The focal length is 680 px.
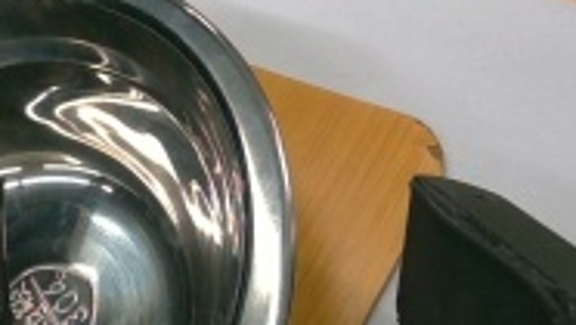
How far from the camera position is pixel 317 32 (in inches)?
7.23

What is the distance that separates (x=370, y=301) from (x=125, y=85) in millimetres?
68

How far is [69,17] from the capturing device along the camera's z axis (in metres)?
0.138

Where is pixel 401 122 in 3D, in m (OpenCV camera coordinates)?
(0.024, -0.009, 0.161)

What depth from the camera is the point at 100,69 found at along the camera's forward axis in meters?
0.143

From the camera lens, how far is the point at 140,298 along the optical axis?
5.72 inches

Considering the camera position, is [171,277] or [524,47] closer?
[171,277]

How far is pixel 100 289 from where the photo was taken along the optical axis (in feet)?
0.491

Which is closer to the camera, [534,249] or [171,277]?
[534,249]

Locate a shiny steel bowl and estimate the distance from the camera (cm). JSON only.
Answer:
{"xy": [94, 246], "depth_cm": 15.2}

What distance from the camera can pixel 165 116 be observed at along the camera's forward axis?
0.427 feet

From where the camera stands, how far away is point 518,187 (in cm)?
15.3

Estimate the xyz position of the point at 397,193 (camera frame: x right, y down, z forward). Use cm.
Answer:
(2.3, 0.7, 15.3)

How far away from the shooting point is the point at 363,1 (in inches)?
7.31

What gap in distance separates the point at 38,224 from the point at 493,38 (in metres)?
0.118

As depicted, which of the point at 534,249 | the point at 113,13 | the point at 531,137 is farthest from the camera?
the point at 531,137

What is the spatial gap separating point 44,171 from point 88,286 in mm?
30

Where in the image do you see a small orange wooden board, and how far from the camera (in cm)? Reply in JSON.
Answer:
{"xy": [339, 196], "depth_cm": 15.5}
